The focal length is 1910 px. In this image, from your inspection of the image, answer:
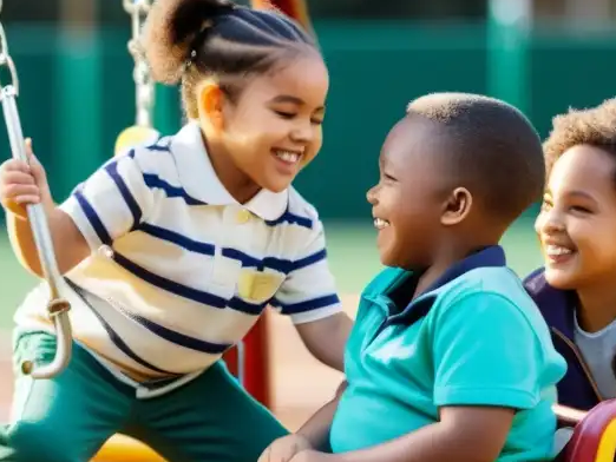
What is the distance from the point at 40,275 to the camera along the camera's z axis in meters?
3.07

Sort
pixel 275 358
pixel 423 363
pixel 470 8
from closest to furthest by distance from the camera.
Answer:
pixel 423 363
pixel 275 358
pixel 470 8

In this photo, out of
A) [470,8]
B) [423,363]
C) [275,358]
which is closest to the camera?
[423,363]

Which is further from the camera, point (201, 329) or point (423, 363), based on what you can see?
point (201, 329)

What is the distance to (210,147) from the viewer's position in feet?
10.8

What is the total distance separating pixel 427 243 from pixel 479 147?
0.16m

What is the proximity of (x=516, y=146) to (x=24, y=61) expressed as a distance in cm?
1465

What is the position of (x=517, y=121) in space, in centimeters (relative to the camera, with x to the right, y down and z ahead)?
(30, -15, 271)

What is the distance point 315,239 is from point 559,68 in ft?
45.2

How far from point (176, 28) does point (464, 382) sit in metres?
1.02

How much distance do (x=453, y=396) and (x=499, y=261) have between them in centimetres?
25

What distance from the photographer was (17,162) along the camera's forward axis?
295 cm

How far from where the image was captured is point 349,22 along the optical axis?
3367 centimetres

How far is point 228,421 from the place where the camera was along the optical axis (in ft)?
11.3

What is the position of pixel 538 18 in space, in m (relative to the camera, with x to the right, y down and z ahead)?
(5.43, -5.01, 45.02)

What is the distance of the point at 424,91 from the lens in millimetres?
17065

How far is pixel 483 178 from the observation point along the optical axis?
2.68 m

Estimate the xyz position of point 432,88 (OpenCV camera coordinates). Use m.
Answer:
(1.11, -1.27, 17.08)

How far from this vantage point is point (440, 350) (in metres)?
2.60

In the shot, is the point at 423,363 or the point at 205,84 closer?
the point at 423,363

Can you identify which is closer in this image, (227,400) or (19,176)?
(19,176)

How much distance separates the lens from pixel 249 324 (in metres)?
3.39

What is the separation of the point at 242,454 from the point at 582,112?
884 millimetres
